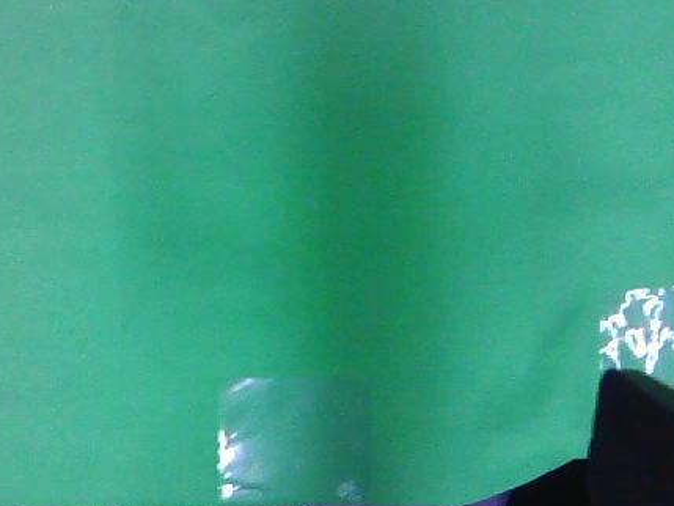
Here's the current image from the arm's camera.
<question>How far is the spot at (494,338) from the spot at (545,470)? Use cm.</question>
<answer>5.6 centimeters</answer>
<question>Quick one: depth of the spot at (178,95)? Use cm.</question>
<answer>27.7 centimeters</answer>
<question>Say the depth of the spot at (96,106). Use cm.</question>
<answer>27.6 centimeters</answer>
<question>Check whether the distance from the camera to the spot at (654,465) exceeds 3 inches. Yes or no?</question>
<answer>Yes</answer>
